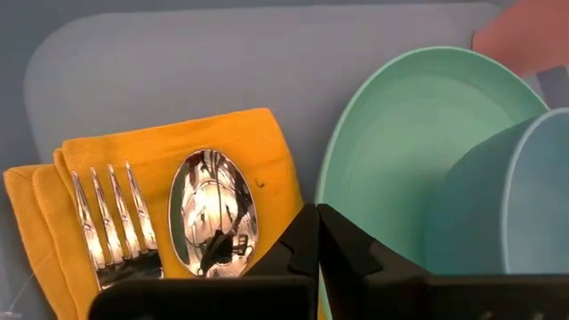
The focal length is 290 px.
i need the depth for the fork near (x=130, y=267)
11.9 cm
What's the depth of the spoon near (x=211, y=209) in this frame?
13.2 cm
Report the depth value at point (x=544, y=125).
14.2 cm
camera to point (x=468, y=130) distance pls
22.3 cm
